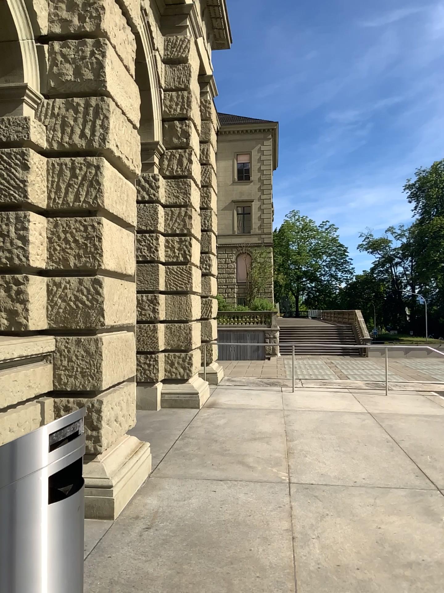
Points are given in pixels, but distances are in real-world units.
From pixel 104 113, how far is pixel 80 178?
0.59m

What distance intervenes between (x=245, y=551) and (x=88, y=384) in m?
1.78

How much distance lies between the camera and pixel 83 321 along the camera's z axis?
13.7 feet

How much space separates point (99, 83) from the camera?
4227 mm

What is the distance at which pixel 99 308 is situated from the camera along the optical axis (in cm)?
421

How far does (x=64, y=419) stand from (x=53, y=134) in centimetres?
286

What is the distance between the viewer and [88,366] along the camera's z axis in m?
4.10

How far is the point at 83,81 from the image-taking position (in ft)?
13.9

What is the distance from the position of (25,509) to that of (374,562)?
8.14ft

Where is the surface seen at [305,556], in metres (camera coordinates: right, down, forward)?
(0.56, 1.77, 3.28)

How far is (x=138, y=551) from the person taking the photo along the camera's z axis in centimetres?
336

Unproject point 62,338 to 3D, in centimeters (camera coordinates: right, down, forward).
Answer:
(-133, 40, 412)

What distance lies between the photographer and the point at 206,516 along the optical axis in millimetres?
3828

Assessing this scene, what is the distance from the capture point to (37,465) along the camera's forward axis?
171 centimetres

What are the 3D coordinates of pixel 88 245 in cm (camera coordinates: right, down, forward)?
(-113, -38, 417)

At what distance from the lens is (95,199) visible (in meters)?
4.20
